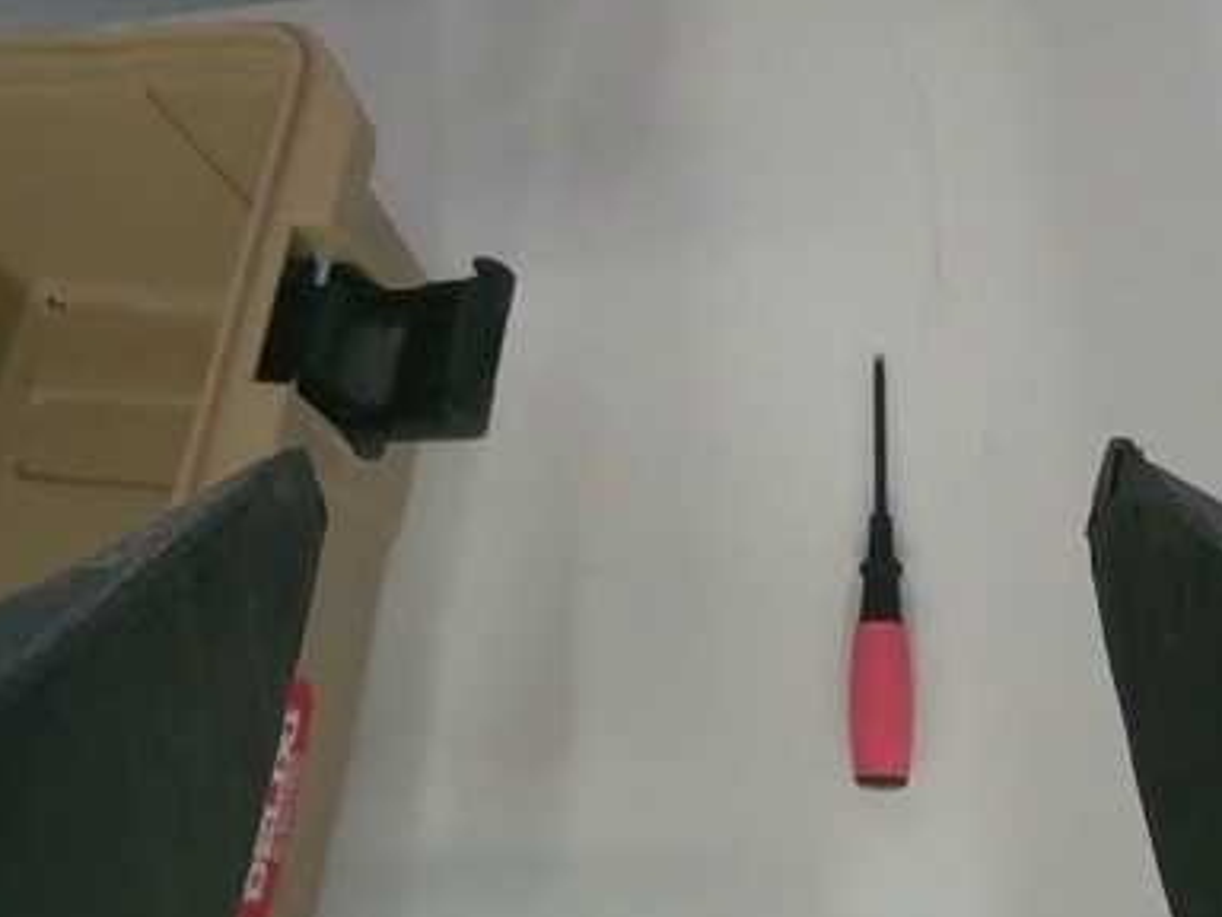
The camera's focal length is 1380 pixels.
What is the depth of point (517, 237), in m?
0.589
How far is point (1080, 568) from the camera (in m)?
0.498
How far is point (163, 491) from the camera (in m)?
0.564
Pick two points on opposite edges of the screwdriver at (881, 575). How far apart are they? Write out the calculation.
Real size ≈ 16.4 cm
Edge pixels: (881, 355), (881, 788)
Apparent size = 788 − 355 = 433 px
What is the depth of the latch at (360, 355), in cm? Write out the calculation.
Real size ≈ 6.7 cm
Edge pixels: (263, 352), (498, 360)
Apparent size = √((498 − 263)² + (360 − 352)²) = 235 px
Distance from the camera = focal length × real size ÷ apparent size = 1380 × 6.7 ÷ 235 = 39.3 cm
